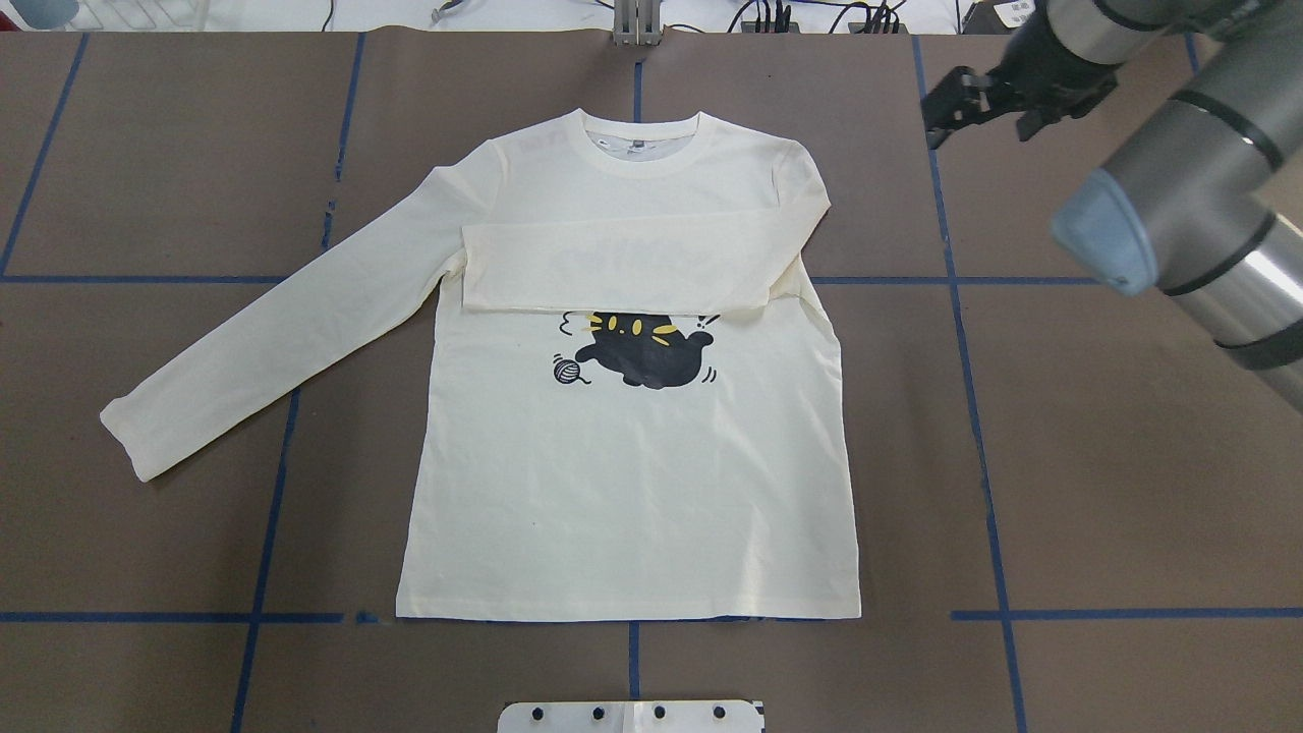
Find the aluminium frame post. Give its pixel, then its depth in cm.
(636, 22), 99.0 cm
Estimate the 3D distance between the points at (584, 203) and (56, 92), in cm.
76.0
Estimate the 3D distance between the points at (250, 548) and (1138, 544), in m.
0.980
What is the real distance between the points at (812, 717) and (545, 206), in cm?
67.6
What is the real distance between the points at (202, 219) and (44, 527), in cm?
40.5
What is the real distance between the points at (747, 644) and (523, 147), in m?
0.689
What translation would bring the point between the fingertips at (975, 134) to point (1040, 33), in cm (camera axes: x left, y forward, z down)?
2.4, -15.8, -2.3
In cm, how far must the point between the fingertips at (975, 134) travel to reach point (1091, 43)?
19.4
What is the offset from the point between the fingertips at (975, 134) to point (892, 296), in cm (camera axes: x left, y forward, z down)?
0.9, 21.3, 13.4
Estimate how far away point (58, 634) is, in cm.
73.9
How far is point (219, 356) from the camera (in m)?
0.856
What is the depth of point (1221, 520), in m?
0.801
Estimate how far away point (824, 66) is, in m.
1.025
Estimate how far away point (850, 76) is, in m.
1.023
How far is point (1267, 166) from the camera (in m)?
0.417
